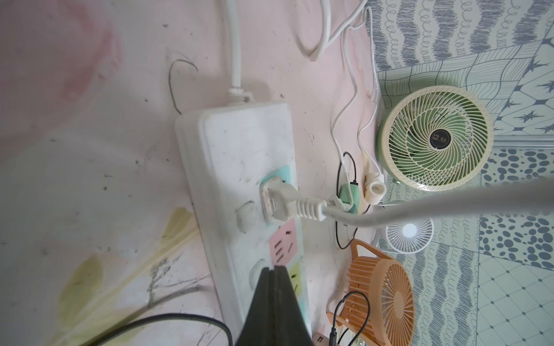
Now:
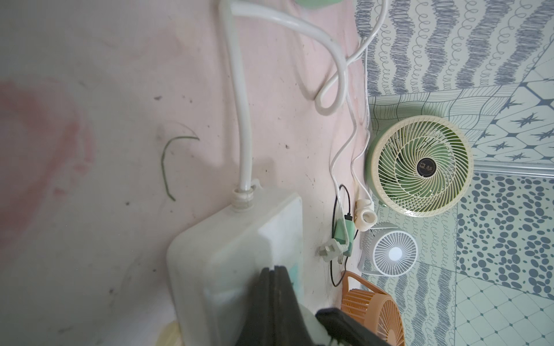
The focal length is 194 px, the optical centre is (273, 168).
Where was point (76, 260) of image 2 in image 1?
[114, 130]
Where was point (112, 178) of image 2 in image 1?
[135, 78]
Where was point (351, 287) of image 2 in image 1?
[359, 255]
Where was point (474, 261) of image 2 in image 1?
[500, 241]
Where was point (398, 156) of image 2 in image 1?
[410, 129]
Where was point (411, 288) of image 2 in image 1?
[430, 269]
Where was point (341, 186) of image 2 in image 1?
[346, 153]
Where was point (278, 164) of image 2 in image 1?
hidden
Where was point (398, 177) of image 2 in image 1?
[410, 151]
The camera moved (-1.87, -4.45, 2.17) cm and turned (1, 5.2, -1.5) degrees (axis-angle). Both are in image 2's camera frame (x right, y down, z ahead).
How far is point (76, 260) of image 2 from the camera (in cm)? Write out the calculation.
Same point in image 1: (114, 130)
Lens distortion: small
Without the rotation = (114, 130) rotated by (-1, -5.2, 1.5) degrees = (84, 126)
Disparity in y = 126 − 260 = -134 px
Pixels from centre = 126 − 168 = -42 px
Depth = (focal length × move down − pixels from centre × move ahead) / disparity = (194 × (-4.45) − (-42) × 2.17) / (-134) = (-863.3 − (-91.14)) / (-134) = -772.16 / (-134) = 5.8 cm
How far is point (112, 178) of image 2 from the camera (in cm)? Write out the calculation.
Same point in image 1: (135, 78)
Lens distortion: small
Without the rotation = (135, 78) rotated by (-1, -5.2, 1.5) degrees = (111, 72)
Disparity in y = 72 − 178 = -106 px
Pixels from centre = 72 − 168 = -96 px
Depth = (focal length × move down − pixels from centre × move ahead) / disparity = (194 × (-4.45) − (-96) × 2.17) / (-106) = (-863.3 − (-208.32)) / (-106) = -654.98 / (-106) = 6.2 cm
